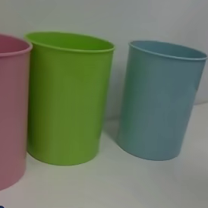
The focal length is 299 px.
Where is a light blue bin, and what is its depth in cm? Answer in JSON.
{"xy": [159, 99], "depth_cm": 54.5}
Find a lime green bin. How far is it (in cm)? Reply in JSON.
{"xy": [67, 96], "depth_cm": 47.4}
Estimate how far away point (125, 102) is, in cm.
60.2
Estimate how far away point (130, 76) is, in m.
0.568
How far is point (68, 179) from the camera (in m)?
0.503
